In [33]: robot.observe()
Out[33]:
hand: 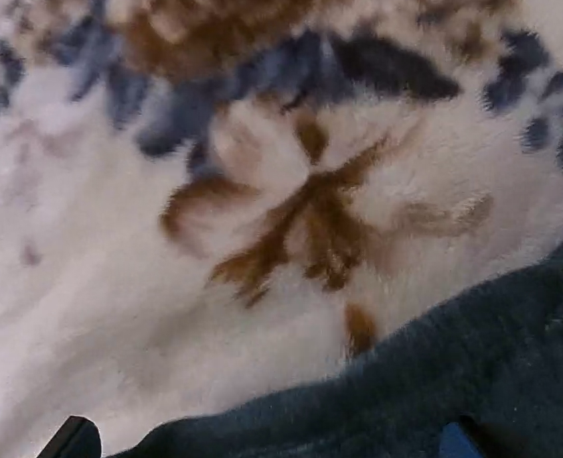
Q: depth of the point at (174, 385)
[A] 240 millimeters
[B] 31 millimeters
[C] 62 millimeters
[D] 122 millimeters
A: D
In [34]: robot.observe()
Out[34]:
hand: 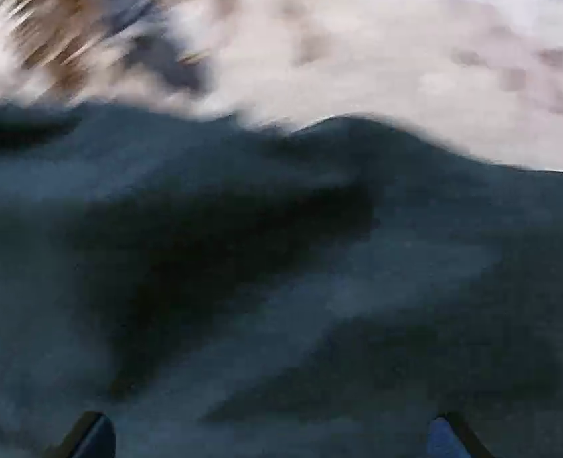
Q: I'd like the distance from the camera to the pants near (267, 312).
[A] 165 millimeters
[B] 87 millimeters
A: A
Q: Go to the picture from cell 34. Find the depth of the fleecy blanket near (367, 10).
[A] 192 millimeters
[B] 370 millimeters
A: A
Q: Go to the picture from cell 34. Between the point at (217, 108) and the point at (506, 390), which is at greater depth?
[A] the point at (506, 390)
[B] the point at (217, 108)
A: B
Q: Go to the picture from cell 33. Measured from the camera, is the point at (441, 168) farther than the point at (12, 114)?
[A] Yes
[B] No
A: B
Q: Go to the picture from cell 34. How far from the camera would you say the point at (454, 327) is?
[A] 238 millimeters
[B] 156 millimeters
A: B
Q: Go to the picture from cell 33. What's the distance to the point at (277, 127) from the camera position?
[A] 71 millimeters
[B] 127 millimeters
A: B
